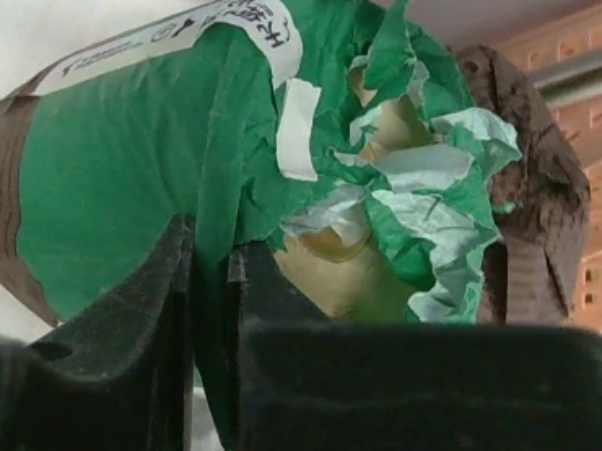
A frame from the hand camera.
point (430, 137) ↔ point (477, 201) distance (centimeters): 1.8
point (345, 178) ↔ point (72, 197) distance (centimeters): 6.9
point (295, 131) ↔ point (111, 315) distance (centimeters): 6.0
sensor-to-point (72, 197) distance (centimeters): 15.7
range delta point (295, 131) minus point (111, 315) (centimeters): 4.5
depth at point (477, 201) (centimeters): 15.3
